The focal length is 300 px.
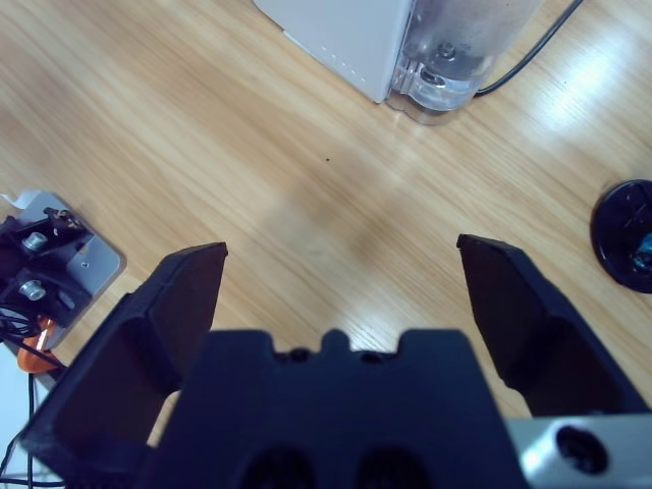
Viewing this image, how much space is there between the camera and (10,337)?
9.37 inches

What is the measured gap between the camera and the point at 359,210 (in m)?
0.290

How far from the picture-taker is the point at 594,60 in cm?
30.9

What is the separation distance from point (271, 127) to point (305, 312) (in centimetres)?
18.2

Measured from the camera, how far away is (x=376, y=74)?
0.865 feet

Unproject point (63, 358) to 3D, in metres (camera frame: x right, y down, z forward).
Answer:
(-0.246, 0.090, 0.270)

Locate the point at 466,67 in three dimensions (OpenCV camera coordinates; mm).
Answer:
(98, -142, 223)

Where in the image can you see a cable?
(530,52)

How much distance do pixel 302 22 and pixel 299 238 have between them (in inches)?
7.76

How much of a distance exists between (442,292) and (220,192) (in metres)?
0.231

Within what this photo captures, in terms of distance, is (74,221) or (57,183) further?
(57,183)

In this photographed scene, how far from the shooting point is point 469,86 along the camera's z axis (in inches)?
9.73

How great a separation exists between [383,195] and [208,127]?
18.4 cm

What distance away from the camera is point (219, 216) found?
0.287 metres

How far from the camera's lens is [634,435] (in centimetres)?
4.4

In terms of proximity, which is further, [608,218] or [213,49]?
[213,49]

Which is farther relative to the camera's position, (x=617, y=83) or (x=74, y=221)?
(x=617, y=83)

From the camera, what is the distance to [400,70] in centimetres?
25.5
